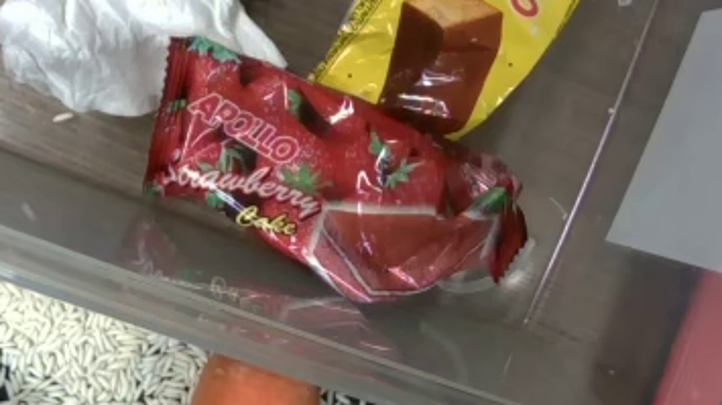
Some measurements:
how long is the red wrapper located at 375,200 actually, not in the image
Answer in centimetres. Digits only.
10.7
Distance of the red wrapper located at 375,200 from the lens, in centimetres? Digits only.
18.7
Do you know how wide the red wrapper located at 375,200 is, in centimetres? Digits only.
4.9
